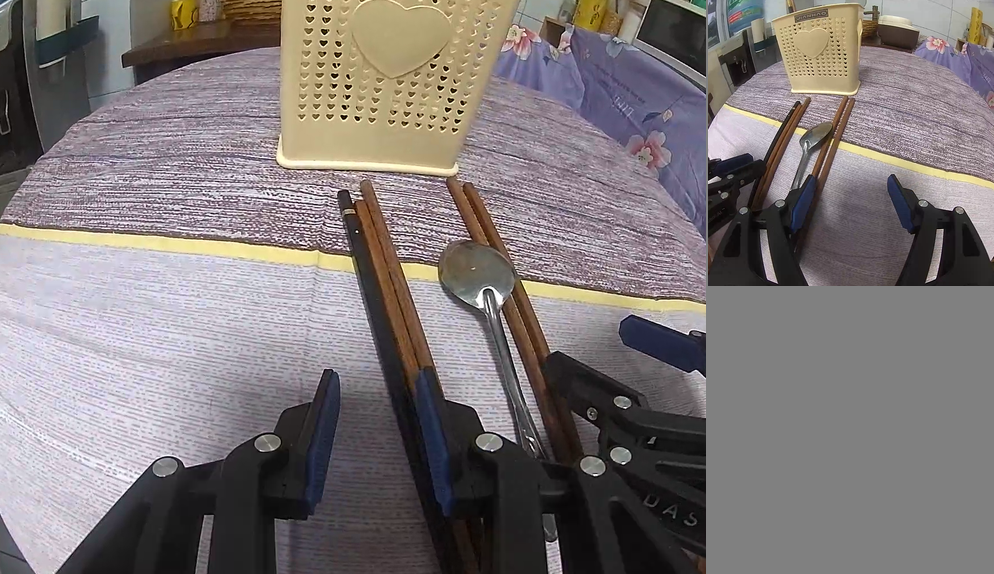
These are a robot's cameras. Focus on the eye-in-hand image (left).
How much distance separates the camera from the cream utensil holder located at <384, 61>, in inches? 6.6 in.
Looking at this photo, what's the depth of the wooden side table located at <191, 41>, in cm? 56.6 cm.
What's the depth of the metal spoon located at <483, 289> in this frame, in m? 0.153 m.
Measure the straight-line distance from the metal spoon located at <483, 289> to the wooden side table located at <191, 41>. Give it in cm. 80.9 cm.
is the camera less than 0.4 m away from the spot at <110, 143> Yes.
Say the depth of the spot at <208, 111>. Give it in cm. 27.8 cm.
